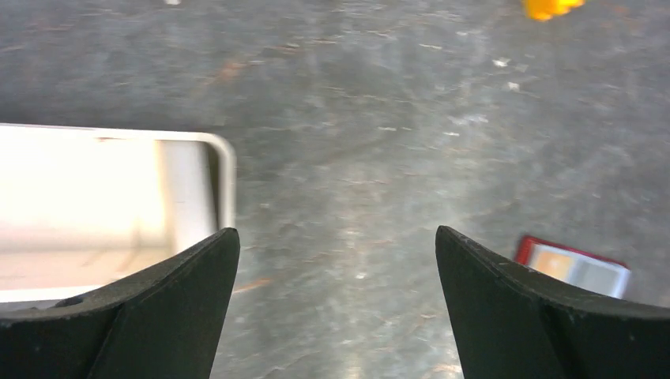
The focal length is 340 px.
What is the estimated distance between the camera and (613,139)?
35.1cm

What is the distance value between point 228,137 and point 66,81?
4.21 inches

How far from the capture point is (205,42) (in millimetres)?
238

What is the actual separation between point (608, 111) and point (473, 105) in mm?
159

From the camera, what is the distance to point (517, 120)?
0.317 meters

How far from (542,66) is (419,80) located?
125mm

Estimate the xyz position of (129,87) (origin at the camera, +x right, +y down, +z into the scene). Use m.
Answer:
(-0.144, -0.071, 0.232)

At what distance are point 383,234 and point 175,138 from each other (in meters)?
0.185

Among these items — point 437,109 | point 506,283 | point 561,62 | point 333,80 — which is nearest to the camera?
point 506,283

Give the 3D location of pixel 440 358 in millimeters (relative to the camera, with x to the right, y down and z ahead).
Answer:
(103, 172, 348)

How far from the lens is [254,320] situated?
288 mm

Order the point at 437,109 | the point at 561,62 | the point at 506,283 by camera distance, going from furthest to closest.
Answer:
the point at 561,62
the point at 437,109
the point at 506,283

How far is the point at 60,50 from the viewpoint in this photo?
0.716 feet

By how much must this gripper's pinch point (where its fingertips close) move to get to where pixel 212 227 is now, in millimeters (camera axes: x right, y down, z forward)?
(-80, 5, 69)

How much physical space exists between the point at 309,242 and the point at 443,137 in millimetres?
148

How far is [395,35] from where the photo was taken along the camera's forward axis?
27.2cm

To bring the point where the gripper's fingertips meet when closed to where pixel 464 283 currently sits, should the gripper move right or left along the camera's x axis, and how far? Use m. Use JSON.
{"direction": "right", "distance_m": 0.043}

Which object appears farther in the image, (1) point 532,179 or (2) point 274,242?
(1) point 532,179

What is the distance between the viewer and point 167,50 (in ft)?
0.766

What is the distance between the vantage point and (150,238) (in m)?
0.251

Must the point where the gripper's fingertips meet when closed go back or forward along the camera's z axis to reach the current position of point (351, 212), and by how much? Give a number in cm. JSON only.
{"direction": "forward", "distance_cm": 14.3}

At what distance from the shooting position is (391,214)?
0.302 m

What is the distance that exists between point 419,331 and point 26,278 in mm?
309

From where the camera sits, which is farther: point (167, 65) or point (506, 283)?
point (167, 65)

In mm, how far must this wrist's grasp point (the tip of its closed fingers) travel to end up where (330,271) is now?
157

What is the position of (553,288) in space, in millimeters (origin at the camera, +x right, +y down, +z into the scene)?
(51, 23, 81)
